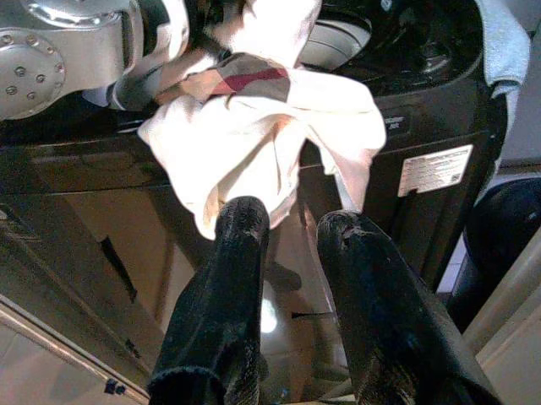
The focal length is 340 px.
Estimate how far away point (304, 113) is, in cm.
24.8
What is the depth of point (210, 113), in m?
0.26
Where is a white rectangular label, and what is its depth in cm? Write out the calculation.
Pixel: (434, 170)
Edge pixels: (400, 179), (466, 164)
Span in pixels = sqrt((466 - 400)**2 + (179 - 164)**2) = 68 px
Physical span ~ 6.1 cm
Distance = focal length * physical span / span in pixels = 340 * 6.1 / 68 = 30.5 cm
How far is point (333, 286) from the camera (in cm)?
8.9
